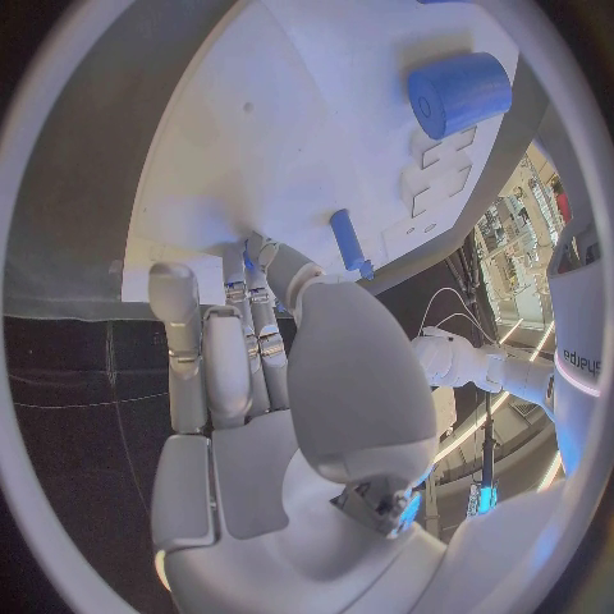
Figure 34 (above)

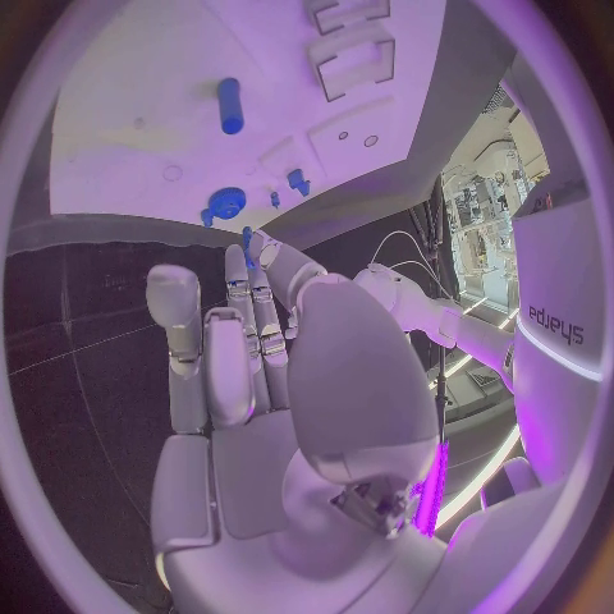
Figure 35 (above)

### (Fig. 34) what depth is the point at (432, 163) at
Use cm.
Approx. 9.5 centimeters

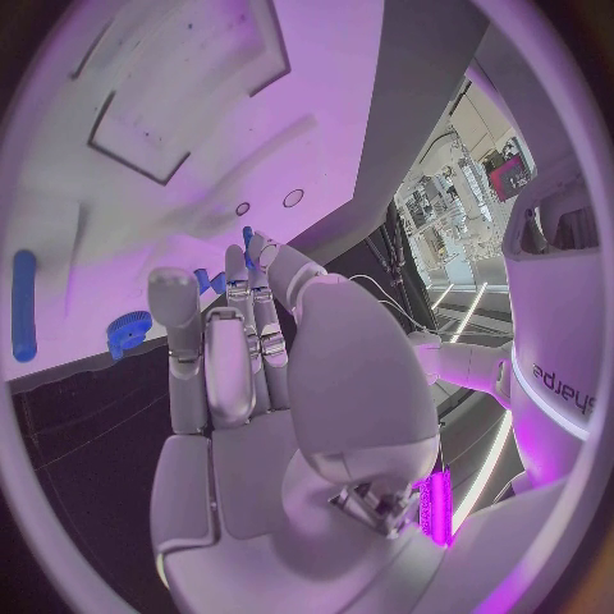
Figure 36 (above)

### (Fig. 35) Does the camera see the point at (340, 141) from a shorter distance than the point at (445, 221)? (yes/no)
Yes

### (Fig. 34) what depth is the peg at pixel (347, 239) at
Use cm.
Approx. 12.6 centimeters

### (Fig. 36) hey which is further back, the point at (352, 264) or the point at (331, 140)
The point at (352, 264)

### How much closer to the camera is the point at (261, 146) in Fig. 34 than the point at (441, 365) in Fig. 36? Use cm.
26.5 centimeters

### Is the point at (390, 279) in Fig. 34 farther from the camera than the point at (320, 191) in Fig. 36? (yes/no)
Yes

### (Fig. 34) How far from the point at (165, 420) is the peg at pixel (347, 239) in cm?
Approx. 74.9 centimeters

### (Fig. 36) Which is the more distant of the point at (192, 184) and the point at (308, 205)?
The point at (308, 205)

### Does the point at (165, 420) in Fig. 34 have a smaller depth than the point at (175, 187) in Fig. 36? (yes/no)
No

